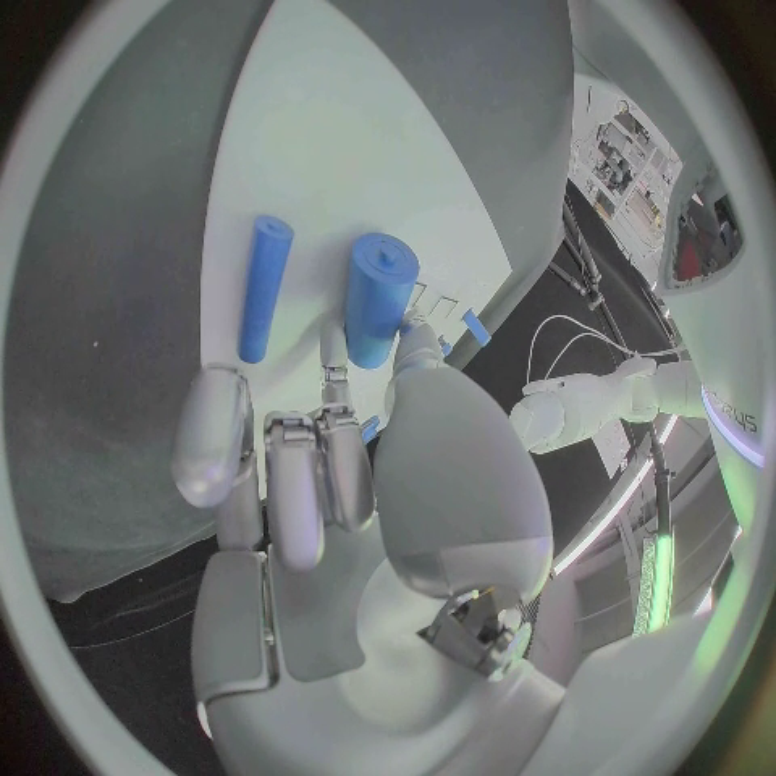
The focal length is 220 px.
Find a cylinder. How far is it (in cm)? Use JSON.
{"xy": [274, 238], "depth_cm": 5.8}
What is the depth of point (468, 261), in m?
0.177
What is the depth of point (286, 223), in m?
0.068
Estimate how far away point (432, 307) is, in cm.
16.0
